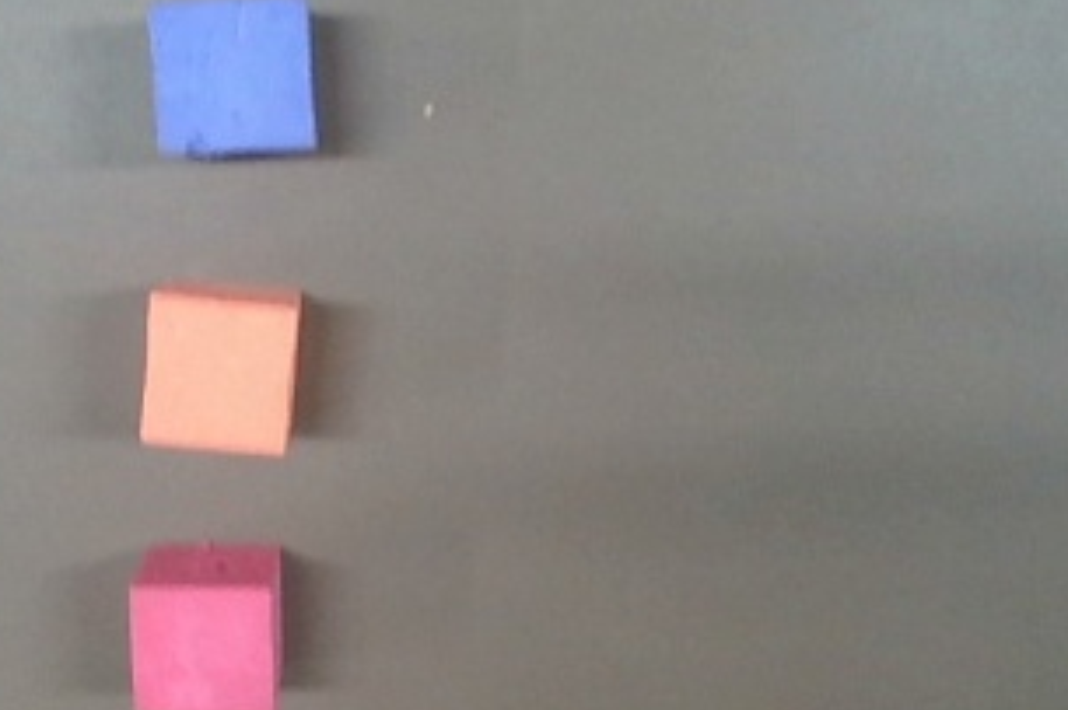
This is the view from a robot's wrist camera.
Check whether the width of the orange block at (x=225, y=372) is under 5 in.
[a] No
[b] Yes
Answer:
b
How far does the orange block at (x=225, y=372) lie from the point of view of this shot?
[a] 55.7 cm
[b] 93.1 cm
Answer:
a
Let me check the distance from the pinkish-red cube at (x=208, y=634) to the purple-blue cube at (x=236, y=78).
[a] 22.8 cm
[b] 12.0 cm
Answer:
a
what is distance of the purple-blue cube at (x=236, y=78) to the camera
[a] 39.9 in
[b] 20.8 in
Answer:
b
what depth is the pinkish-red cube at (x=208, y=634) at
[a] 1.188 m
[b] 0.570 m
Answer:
b
